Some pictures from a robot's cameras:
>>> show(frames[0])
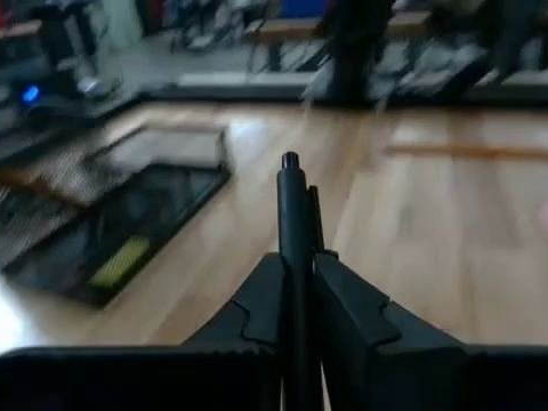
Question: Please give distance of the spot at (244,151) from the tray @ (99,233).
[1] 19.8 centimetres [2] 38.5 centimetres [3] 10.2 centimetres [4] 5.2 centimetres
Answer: [1]

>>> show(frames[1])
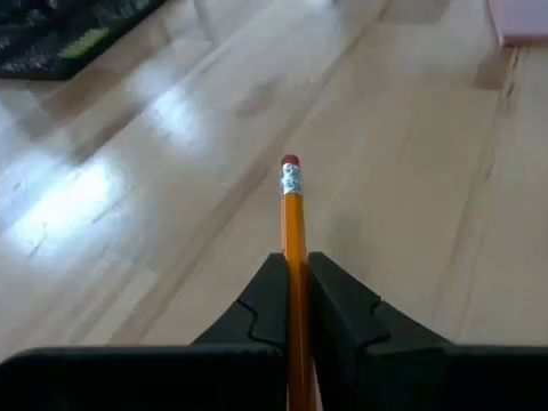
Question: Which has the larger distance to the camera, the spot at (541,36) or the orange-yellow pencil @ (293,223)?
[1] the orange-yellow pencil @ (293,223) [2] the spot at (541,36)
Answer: [2]

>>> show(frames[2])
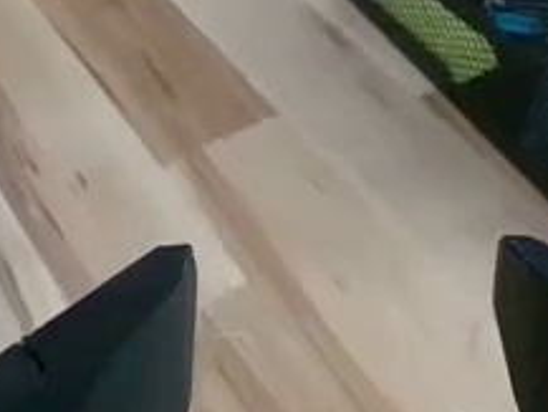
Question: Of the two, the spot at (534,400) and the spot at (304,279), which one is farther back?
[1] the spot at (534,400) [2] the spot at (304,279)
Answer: [2]

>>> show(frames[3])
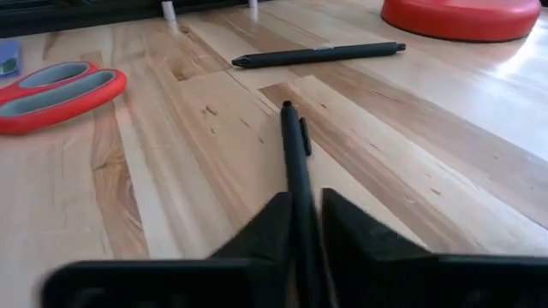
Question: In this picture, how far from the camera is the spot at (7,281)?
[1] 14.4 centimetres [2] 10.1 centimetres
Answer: [2]

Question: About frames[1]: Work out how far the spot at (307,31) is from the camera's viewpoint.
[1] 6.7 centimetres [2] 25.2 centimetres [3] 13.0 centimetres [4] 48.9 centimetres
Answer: [2]

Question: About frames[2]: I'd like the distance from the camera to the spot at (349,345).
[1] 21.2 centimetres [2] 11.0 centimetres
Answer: [1]

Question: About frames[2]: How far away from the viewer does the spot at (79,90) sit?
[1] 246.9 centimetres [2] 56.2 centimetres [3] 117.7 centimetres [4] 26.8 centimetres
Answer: [4]

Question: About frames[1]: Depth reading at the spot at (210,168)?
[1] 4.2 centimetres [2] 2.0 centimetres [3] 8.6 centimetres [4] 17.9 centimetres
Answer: [4]

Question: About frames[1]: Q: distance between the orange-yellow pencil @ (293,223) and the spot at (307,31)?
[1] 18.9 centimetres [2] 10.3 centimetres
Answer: [1]

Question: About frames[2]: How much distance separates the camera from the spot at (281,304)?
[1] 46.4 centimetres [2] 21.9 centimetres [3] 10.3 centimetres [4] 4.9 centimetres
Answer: [2]

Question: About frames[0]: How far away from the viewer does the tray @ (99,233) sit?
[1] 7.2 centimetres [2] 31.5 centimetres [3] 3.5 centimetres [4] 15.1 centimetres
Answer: [2]

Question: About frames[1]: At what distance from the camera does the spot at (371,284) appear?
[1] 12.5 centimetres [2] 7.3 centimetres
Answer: [1]

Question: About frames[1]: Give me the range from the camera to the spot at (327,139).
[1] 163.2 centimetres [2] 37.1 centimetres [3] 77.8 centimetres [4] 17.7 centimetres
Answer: [4]

